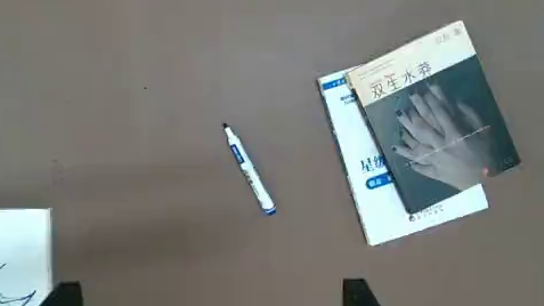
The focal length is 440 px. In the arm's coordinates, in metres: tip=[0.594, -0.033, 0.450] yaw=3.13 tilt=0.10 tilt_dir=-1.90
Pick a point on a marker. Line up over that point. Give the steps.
Marker: at (241, 154)
Where the gripper would land: (225, 161)
Gap right in the picture: about 0.021 m
Gap up in the picture: about 0.010 m
Picture right, in the arm's axes = (cos(yaw), sin(yaw)) = (cos(3.13), sin(3.13)) = (-1.000, 0.012)
Picture up, in the arm's axes = (-sin(yaw), cos(yaw)) = (-0.012, -1.000)
Move = gap right * picture right + gap up * picture up = 0.021 * (-1.000, 0.012) + 0.010 * (-0.012, -1.000) = (-0.021, -0.010) m
New position = tip + move = (0.594, -0.033) + (-0.021, -0.010) = (0.573, -0.043) m
Length of the move = sqrt((-0.021)^2 + (-0.010)^2) = 0.023 m
Already lined up (within 0.02 m)? 0.023 >= 0.02, so no
